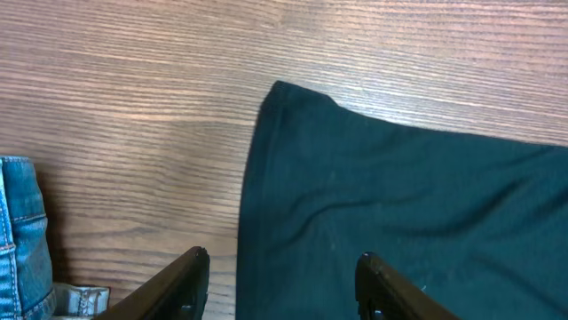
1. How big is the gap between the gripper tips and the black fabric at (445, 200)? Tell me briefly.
190 millimeters, roughly.
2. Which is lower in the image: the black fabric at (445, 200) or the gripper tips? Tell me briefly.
The gripper tips are lower in the image.
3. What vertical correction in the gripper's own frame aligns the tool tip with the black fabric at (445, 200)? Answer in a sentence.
Shift 59 millimeters down.
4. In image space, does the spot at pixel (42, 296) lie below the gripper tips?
Yes.
